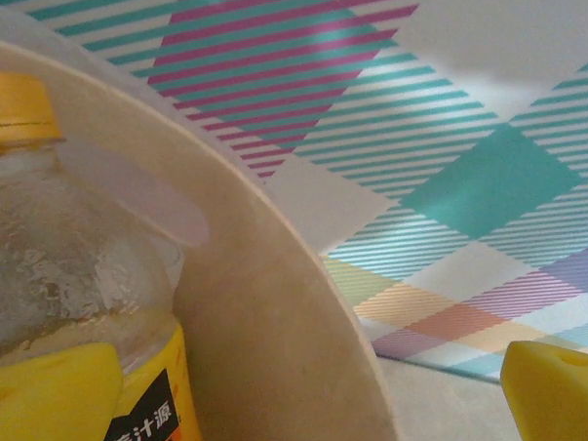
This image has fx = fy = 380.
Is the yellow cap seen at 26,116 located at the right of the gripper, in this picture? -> no
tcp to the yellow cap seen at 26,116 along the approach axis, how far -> 3.8 cm
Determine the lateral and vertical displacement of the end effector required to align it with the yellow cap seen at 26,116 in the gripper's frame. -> left by 7.8 cm; up by 5.2 cm
